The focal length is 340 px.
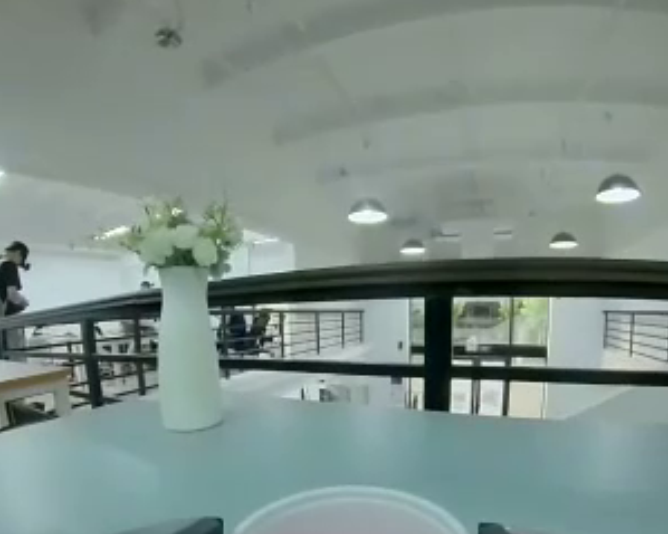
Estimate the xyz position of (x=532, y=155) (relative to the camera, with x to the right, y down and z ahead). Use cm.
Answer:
(270.1, -168.2, 440.5)

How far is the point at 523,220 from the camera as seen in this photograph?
5343 millimetres

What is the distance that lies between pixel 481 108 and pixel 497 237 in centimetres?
256.7

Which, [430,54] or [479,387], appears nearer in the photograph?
[430,54]

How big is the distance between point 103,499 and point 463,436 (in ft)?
1.428

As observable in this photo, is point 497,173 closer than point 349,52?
No

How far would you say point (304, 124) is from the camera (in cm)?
455.7

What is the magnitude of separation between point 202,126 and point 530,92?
370.8 centimetres

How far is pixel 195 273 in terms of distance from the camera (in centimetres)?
47.9

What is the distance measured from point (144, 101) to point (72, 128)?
794mm

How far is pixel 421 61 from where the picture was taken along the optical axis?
3416 millimetres

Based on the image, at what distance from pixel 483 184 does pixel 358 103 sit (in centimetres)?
229.8

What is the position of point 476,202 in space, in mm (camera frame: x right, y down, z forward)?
(2300, -1132, 5422)

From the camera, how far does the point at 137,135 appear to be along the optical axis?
321.0 cm

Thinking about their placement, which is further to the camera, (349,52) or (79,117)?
(349,52)

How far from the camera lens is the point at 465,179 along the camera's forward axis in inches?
202.05

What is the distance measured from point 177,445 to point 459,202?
5775mm

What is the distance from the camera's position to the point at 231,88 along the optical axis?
3775mm

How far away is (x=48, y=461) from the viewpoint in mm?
318

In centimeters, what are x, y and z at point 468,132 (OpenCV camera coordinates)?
(171.0, -182.6, 435.1)

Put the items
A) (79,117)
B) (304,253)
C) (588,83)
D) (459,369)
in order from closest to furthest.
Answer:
(459,369) < (79,117) < (588,83) < (304,253)

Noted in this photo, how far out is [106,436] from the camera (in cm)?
41.3

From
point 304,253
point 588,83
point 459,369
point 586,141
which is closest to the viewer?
point 459,369
